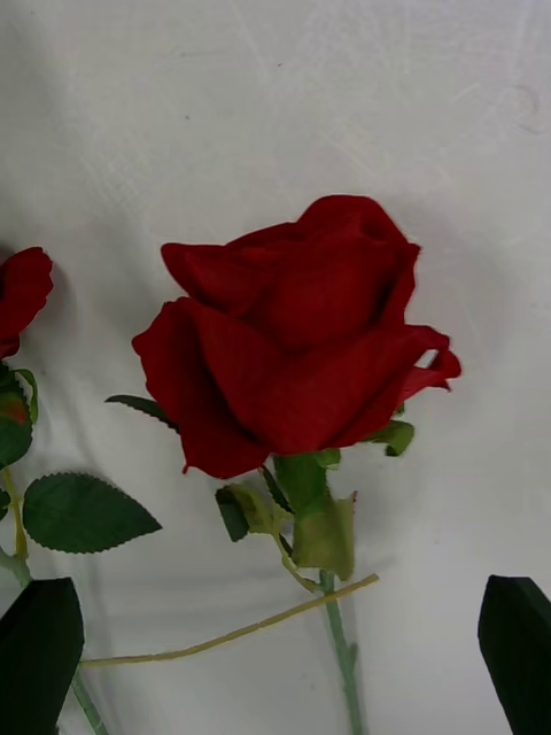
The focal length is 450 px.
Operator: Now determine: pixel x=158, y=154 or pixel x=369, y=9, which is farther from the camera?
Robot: Pixel x=158, y=154
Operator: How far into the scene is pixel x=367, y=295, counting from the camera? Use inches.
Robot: 4.0 inches
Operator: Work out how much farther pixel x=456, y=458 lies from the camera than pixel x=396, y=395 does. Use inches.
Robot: 2.3 inches
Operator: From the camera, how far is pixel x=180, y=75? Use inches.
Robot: 5.4 inches
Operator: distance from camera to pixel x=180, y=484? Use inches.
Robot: 7.5 inches
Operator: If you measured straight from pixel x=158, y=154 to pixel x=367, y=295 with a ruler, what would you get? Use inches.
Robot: 3.6 inches
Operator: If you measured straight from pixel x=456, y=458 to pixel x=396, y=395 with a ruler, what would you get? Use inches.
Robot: 2.9 inches
